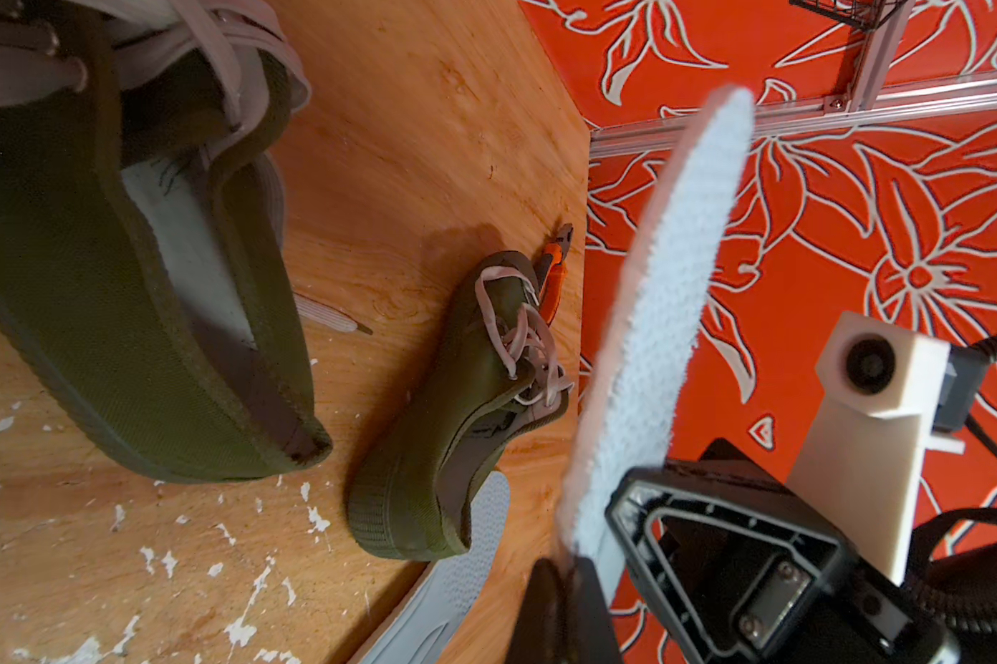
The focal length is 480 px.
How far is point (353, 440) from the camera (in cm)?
29.9
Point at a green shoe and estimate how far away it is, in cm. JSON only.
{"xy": [495, 389], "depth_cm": 33.8}
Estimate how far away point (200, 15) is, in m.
0.127
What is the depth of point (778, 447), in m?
0.671
